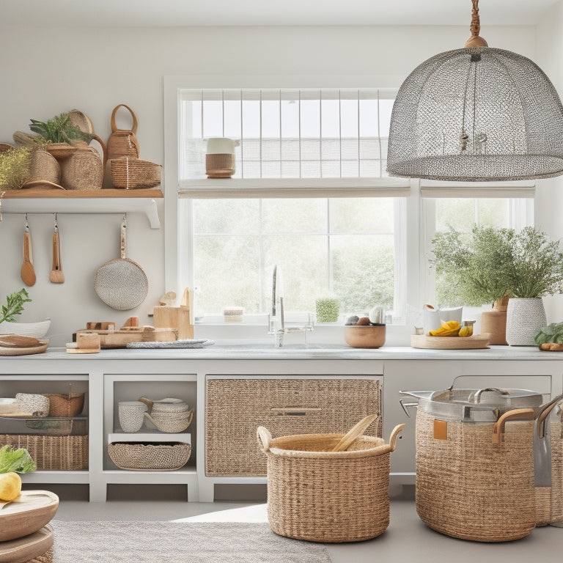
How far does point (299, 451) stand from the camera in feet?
9.59

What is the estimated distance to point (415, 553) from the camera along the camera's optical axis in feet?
8.91

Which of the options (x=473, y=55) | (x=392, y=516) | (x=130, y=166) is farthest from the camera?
(x=130, y=166)

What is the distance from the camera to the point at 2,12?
13.3 ft

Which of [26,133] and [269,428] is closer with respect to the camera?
[269,428]

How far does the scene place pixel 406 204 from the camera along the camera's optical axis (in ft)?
13.9

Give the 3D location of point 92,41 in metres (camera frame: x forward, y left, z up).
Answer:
(4.25, 1.17, 1.49)

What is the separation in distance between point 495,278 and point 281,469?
1856 mm

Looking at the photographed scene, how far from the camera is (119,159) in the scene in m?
3.90

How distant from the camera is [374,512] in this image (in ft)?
9.39

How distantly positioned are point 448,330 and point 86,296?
2176 millimetres

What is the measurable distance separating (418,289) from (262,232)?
3.40ft

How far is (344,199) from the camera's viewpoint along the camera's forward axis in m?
4.32

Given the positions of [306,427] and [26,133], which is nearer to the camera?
[306,427]

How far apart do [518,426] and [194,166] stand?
2.48m

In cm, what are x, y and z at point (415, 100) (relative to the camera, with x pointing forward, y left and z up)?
(226, -44, 60)

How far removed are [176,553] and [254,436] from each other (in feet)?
2.84

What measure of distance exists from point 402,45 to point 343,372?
6.97ft

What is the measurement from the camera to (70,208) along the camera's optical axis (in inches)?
161

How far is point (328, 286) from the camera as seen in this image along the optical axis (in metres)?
4.29

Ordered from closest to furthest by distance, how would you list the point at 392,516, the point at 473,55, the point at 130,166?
the point at 473,55, the point at 392,516, the point at 130,166

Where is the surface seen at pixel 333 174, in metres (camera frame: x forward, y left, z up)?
(4.26, -0.33, 0.67)
